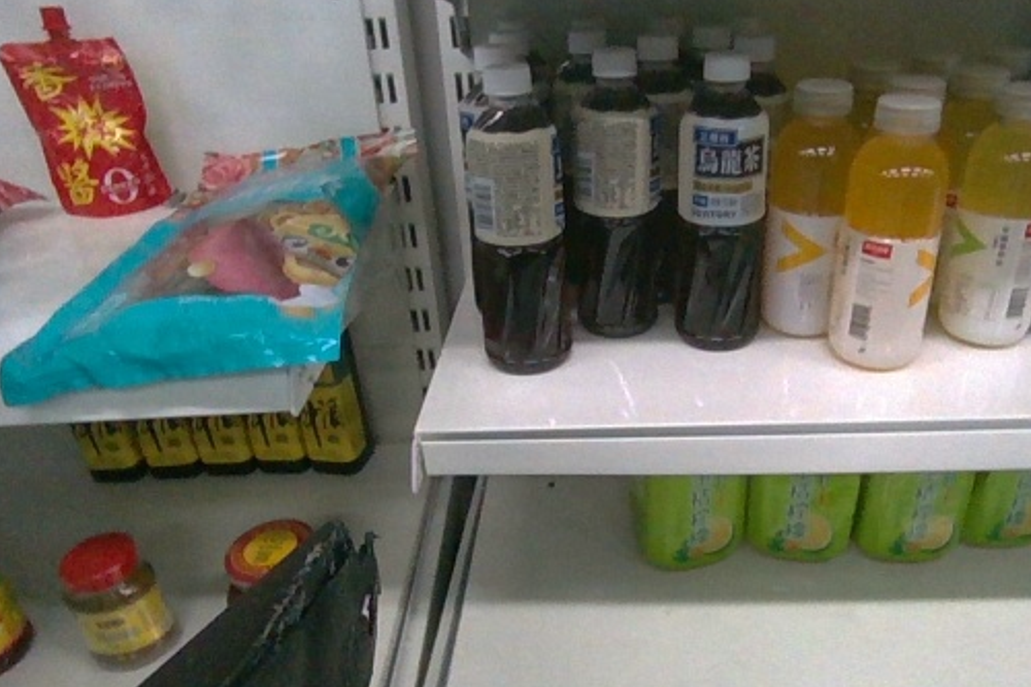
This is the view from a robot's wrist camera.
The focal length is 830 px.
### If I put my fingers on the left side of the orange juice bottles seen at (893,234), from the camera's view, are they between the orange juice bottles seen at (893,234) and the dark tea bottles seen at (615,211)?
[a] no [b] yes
b

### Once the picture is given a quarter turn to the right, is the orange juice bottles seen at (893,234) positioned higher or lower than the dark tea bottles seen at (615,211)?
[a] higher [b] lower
b

